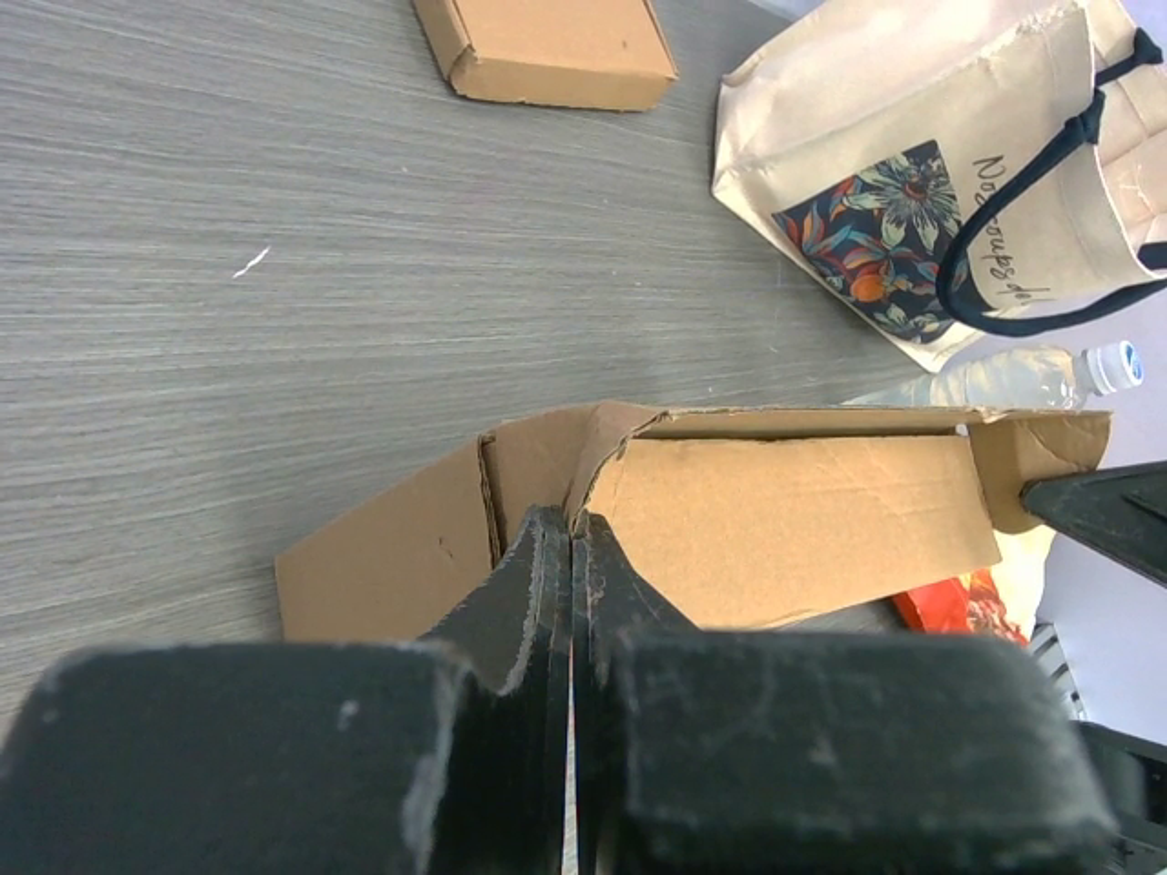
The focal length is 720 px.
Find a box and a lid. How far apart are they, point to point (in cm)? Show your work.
Box: at (553, 53), depth ≈ 46.2 cm
Lid: at (1116, 365), depth ≈ 44.5 cm
Offset in the image plane ≈ 40.9 cm
Depth offset = 46.2 - 44.5 = 1.7 cm
Total distance = √(offset in the image plane² + depth offset²) = √(40.9² + 1.7²) = 40.9 cm
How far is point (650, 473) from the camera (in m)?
0.195
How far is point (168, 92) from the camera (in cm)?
33.4
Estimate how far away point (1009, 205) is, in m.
0.490
